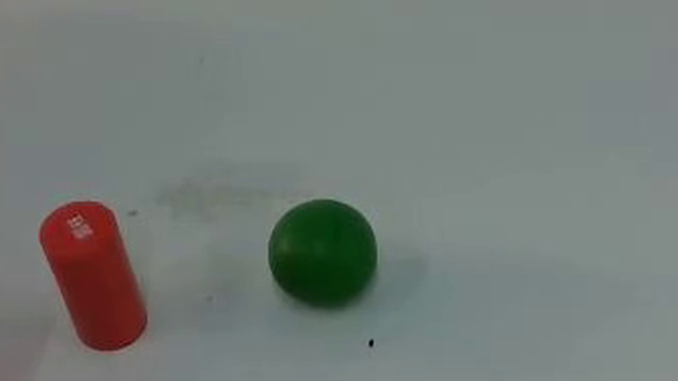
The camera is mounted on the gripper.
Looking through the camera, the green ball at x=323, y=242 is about nineteen inches away.
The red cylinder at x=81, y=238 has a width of one inch.
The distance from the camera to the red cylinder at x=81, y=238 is eighteen inches.
